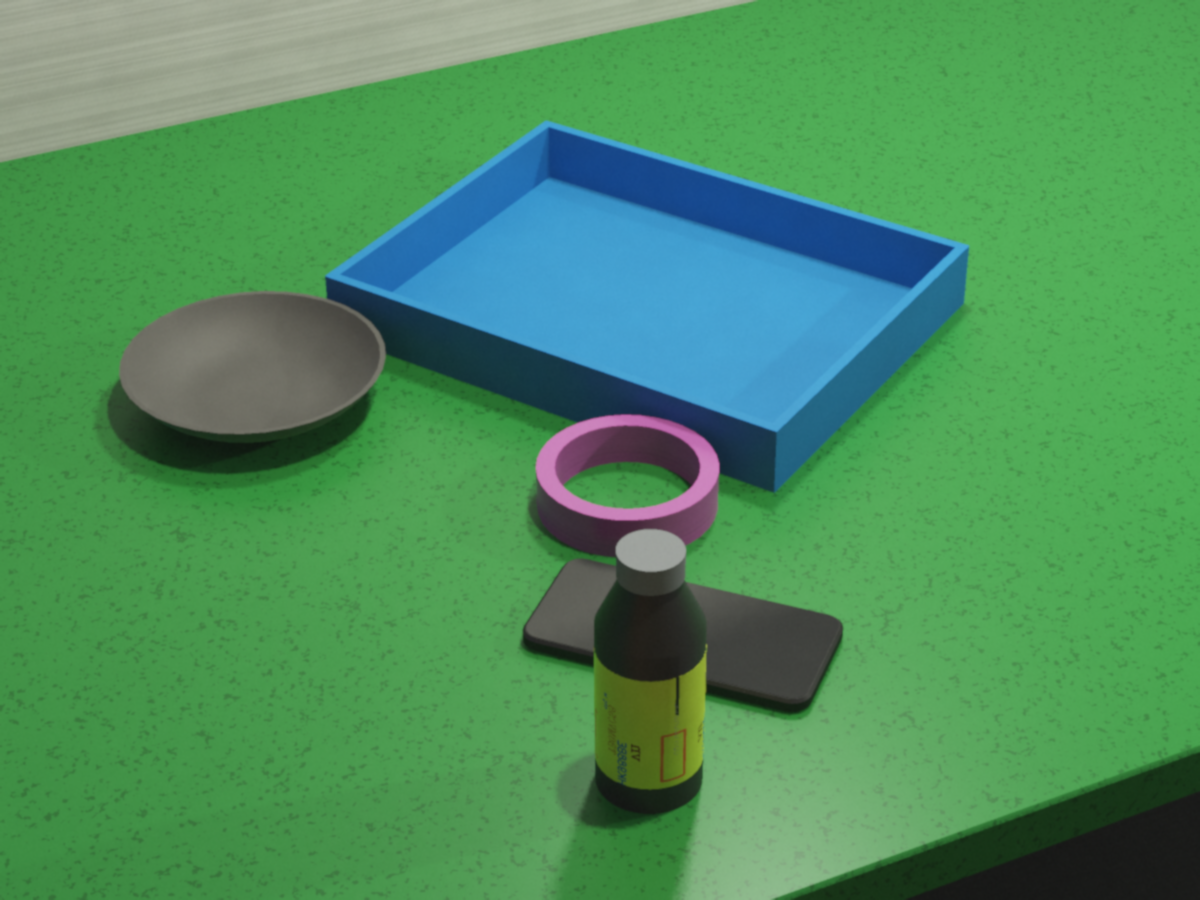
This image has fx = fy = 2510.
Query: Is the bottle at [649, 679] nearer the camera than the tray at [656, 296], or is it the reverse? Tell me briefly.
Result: Looks like the bottle.
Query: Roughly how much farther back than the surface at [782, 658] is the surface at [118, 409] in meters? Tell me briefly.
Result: Roughly 0.19 m.
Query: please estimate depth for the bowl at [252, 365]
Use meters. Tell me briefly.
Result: 1.43 m, roughly.
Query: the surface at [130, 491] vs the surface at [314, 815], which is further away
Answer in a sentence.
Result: The surface at [130, 491] is the more distant one.
